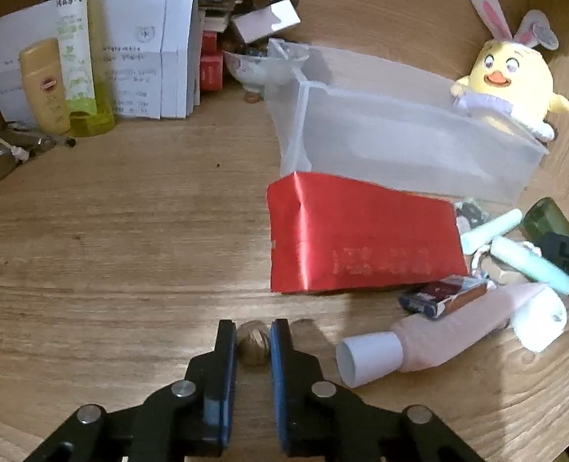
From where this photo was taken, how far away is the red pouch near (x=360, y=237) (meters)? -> 0.145
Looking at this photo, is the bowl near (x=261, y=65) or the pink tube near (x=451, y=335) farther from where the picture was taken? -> bowl
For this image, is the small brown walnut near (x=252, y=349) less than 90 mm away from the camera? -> nope
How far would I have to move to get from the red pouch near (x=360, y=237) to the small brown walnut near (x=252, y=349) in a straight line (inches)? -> 2.8
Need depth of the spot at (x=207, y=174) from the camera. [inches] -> 8.6
